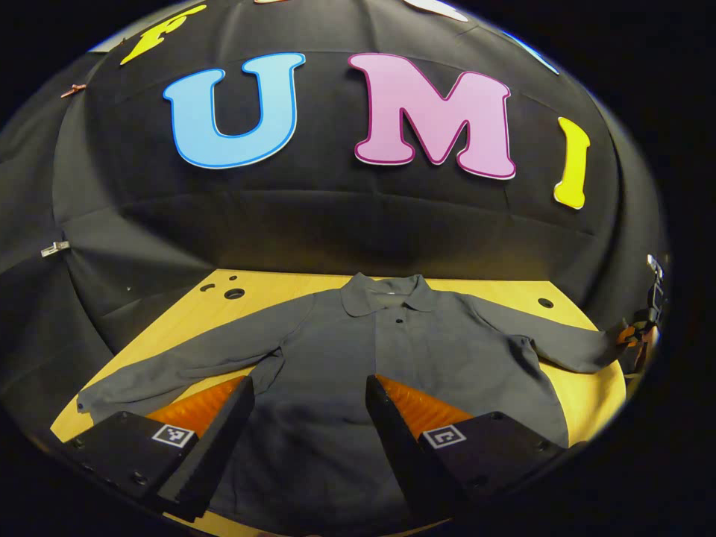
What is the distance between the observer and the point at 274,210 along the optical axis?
19.34 inches

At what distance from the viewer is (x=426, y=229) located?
1.700 ft

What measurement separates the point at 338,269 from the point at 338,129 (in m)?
0.378

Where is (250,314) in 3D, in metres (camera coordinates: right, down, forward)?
(-0.210, 0.104, 0.428)

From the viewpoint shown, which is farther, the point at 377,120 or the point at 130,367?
the point at 377,120

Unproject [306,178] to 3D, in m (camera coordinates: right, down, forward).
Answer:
(-0.098, -0.208, 0.444)

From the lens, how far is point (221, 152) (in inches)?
15.02

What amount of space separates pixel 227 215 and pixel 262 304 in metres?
0.257

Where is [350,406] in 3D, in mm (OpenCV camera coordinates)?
(-1, 186, 241)

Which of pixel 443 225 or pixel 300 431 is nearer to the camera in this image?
pixel 300 431

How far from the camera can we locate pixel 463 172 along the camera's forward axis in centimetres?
42.4

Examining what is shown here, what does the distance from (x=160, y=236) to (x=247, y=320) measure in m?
0.427

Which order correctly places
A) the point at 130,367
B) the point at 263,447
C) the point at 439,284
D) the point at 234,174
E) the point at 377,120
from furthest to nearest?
1. the point at 439,284
2. the point at 234,174
3. the point at 377,120
4. the point at 130,367
5. the point at 263,447

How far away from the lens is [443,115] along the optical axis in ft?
1.164

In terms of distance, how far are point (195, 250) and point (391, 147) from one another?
1.924 feet

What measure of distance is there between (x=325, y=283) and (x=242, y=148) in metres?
0.416

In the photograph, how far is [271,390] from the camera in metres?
0.261

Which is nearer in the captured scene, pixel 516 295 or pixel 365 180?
pixel 365 180

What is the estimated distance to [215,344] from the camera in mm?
336

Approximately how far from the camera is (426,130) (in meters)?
0.377

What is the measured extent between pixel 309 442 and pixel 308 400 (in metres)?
0.066

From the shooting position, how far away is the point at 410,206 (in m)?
0.483

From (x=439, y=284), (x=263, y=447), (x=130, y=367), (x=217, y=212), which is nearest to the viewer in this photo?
(x=263, y=447)
